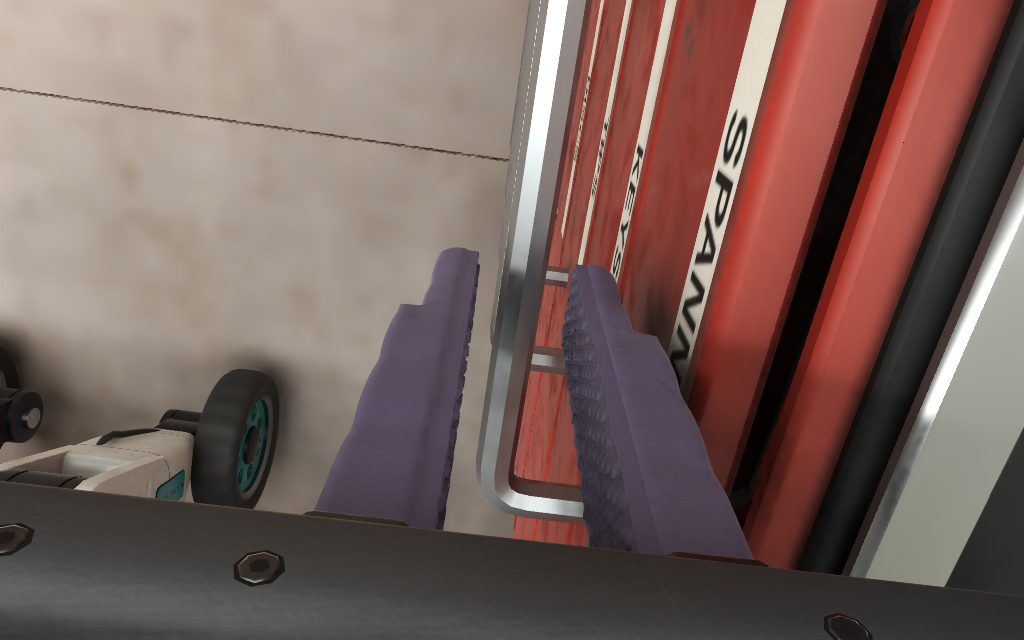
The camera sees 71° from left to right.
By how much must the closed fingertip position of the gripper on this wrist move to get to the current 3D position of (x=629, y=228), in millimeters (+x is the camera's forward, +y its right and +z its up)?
(39, 37, 24)

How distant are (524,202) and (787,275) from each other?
0.072 meters

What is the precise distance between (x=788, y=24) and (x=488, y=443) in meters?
0.138

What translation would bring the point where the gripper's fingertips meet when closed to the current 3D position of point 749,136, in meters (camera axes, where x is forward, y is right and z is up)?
(-0.072, 0.042, 0.028)

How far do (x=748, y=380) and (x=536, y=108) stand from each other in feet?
0.270

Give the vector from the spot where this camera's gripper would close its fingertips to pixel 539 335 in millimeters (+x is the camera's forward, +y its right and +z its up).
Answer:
(357, 19, -19)

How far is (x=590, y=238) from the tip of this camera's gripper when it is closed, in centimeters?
14.7

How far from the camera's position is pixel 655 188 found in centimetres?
21.5

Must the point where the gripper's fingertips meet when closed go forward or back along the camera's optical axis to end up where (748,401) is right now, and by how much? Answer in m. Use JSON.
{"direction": "back", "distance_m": 0.058}

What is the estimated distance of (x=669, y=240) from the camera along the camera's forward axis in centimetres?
18.9

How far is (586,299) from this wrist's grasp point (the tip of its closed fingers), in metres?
0.033

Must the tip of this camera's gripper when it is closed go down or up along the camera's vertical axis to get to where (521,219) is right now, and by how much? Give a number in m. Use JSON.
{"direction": "up", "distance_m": 0.019}

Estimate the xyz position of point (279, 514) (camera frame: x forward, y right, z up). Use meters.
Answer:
(0.077, -0.025, -0.021)

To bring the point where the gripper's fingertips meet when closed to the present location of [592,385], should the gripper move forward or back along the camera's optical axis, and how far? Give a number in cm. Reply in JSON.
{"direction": "back", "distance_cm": 6.3}

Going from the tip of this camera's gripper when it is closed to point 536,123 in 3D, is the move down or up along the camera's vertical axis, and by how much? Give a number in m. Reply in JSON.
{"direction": "up", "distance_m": 0.042}

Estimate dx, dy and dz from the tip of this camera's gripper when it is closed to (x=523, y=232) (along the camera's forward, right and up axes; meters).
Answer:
(-0.019, 0.000, 0.016)

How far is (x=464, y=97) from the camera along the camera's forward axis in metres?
0.924

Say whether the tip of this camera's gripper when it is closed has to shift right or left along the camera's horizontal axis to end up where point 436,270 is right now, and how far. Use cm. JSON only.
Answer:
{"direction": "left", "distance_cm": 2.2}

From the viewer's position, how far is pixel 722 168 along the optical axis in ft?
0.493

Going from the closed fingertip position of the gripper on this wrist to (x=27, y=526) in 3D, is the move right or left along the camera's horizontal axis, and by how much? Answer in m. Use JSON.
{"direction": "left", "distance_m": 0.050}
